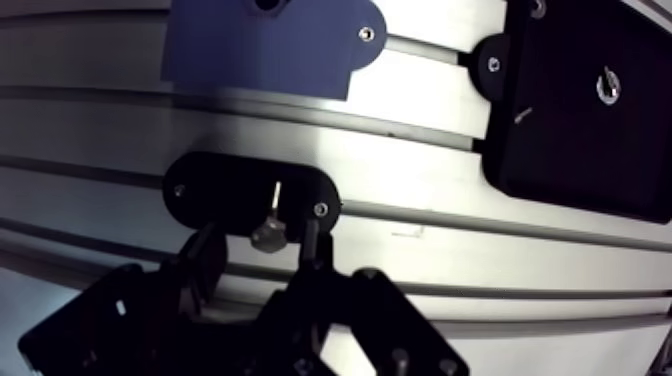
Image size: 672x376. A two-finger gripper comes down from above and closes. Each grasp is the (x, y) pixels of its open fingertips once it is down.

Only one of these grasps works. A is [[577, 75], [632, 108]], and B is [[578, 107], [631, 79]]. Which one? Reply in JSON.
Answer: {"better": "B", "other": "slips"}

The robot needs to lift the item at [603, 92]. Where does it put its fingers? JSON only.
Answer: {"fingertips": [[590, 129], [621, 52]]}

